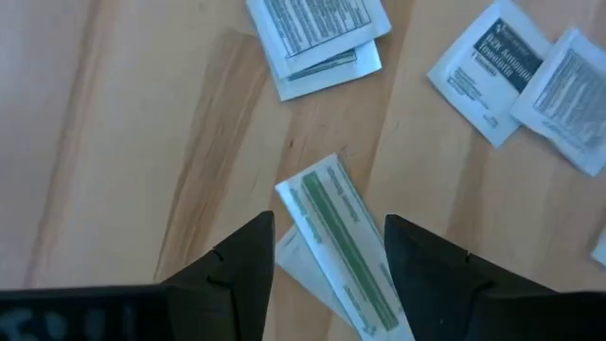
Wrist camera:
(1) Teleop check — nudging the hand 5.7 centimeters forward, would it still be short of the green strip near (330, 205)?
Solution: no
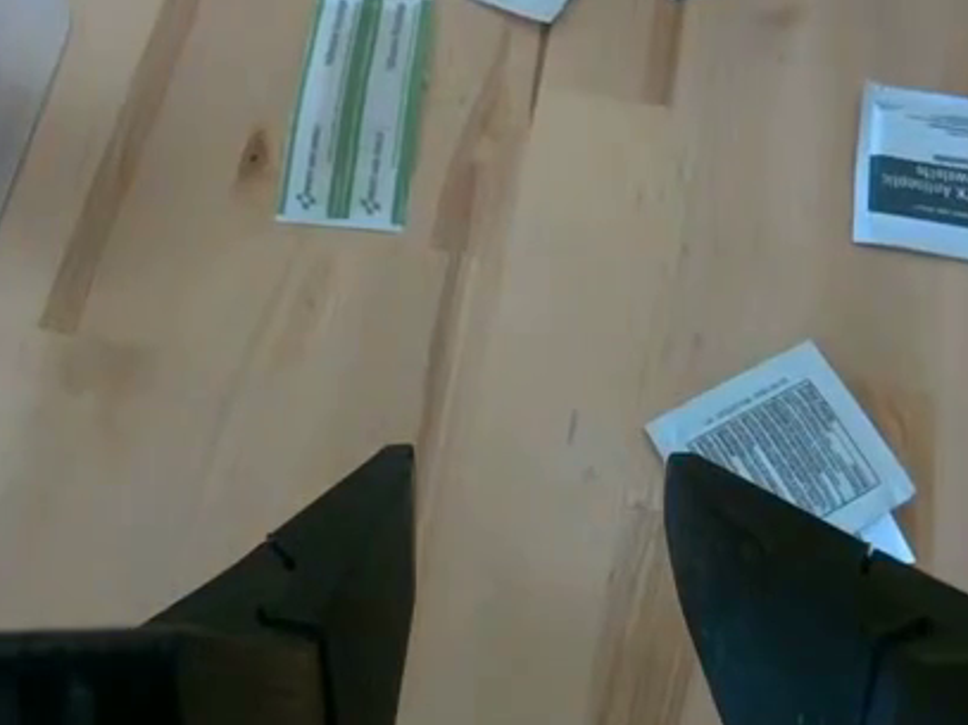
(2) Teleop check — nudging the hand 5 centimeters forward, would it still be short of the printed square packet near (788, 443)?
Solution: yes
